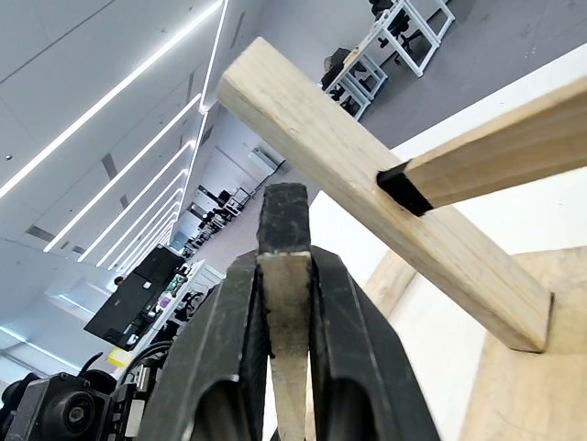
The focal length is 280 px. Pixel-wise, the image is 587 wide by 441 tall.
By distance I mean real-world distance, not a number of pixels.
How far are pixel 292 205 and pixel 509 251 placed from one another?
0.718ft

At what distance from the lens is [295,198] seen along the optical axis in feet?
0.289

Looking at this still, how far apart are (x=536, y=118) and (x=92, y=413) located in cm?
24.4

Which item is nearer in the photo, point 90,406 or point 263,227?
point 263,227

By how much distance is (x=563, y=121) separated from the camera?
0.080 metres

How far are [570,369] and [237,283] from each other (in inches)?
6.48

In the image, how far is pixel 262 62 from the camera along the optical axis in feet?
0.456

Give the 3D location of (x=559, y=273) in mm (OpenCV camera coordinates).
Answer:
(154, 20, 159)

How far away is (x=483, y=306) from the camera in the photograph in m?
0.143

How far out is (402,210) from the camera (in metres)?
0.138

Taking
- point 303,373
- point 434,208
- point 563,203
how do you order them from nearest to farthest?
1. point 303,373
2. point 434,208
3. point 563,203

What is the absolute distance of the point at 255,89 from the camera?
13.4 centimetres

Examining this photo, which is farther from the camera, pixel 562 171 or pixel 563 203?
pixel 563 203

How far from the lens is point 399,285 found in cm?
28.5

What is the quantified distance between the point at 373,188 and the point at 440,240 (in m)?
0.043

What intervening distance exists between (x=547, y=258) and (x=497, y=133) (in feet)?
0.413

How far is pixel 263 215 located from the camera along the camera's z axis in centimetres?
8.2

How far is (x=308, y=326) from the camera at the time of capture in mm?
83

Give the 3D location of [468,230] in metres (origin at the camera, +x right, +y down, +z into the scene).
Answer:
(0.093, -0.004, 0.145)

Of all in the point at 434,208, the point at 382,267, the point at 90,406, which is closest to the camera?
the point at 434,208

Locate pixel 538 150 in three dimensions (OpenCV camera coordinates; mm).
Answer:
(80, -28, 89)

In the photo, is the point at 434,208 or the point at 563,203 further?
the point at 563,203

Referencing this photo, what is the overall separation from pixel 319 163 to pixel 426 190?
50mm
